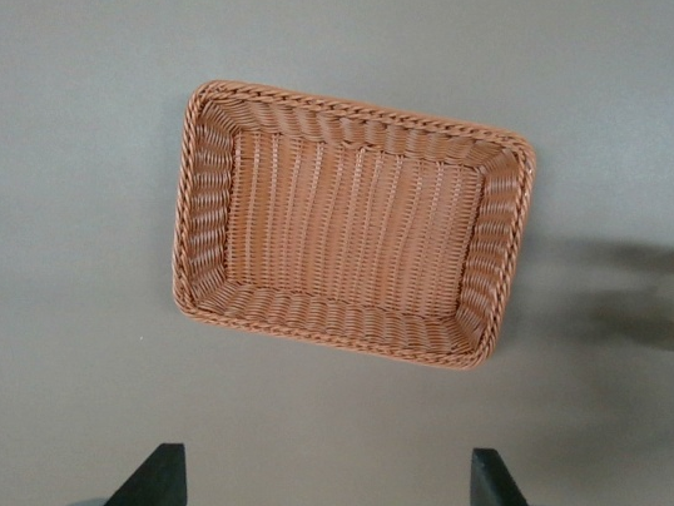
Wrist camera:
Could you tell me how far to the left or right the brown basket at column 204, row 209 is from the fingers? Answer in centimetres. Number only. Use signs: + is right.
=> -15.5
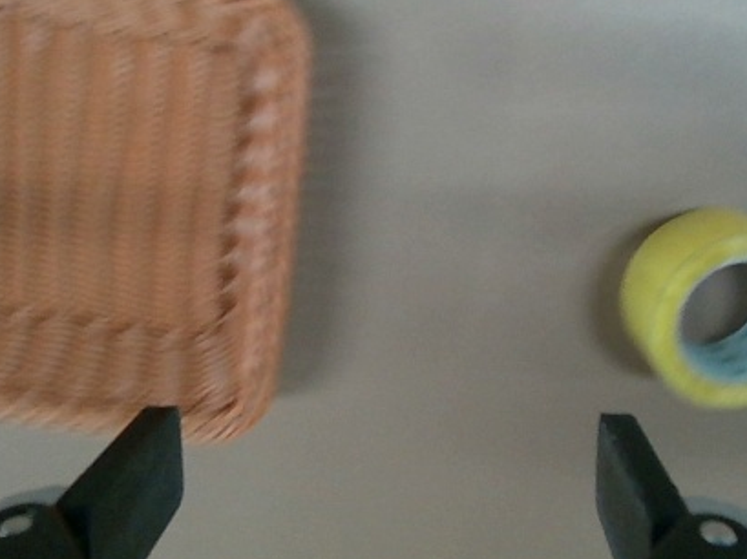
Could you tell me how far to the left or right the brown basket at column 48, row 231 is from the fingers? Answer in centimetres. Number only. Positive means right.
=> -21.3
